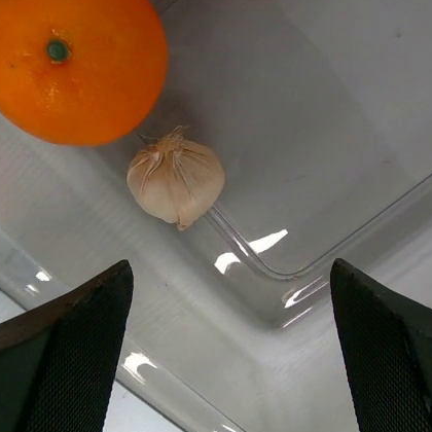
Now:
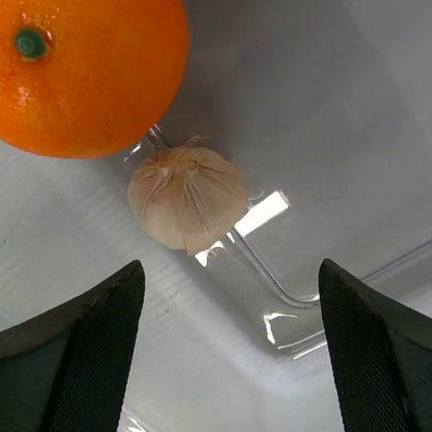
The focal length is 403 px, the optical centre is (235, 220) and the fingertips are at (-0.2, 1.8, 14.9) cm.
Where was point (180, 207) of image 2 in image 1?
[171, 181]
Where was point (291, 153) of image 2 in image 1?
[258, 140]
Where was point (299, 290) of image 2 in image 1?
[278, 263]
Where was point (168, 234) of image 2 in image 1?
[162, 206]
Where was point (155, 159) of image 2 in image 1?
[148, 149]
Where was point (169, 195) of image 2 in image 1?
[161, 174]
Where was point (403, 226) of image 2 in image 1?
[359, 199]
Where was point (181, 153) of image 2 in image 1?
[168, 139]
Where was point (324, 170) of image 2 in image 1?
[287, 152]
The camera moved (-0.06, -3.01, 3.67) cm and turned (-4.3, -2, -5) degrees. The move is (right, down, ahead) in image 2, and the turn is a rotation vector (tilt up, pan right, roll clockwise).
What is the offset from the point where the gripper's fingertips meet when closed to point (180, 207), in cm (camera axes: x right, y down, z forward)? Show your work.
In image 1: (171, 181)
Lens distortion: small
Without the rotation = (171, 181) rotated by (4.3, 2, 5) degrees = (190, 146)
Disparity in y = 146 − 207 = -61 px
Pixels from centre = 146 − 220 = -74 px
Depth = (focal length × move down − pixels from centre × move ahead) / disparity = (403 × (-3.01) − (-74) × 3.67) / (-61) = (-1213.03 − (-271.58)) / (-61) = -941.45 / (-61) = 15.4 cm
Right of the camera = (x − centre x) × depth / focal length = (180 − 235) × 15.4 / 403 = -2.1 cm
Down from the camera = (y − centre y) × depth / focal length = (207 − 220) × 15.4 / 403 = -0.5 cm
Offset = (right, down, depth) − fingertips = (-2.1, -0.5, 15.4) − (-0.2, 1.8, 14.9) = (-1.9, -2.3, 0.5) cm
Is that point where the fingertips would close? no
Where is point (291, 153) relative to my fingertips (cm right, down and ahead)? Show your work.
In image 1: (258, 140)
Lens distortion: small
Without the rotation = (258, 140) rotated by (4.3, 2, 5) degrees = (281, 111)
Disparity in y = 111 − 153 = -42 px
Pixels from centre = 111 − 220 = -109 px
Depth = (focal length × move down − pixels from centre × move ahead) / disparity = (403 × (-3.01) − (-109) × 3.67) / (-42) = (-1213.03 − (-400.03)) / (-42) = -813 / (-42) = 19.4 cm
Right of the camera = (x − centre x) × depth / focal length = (291 − 235) × 19.4 / 403 = 2.7 cm
Down from the camera = (y − centre y) × depth / focal length = (153 − 220) × 19.4 / 403 = -3.2 cm
Offset = (right, down, depth) − fingertips = (2.7, -3.2, 19.4) − (-0.2, 1.8, 14.9) = (2.9, -5.0, 4.5) cm
Is that point where the fingertips would close? no
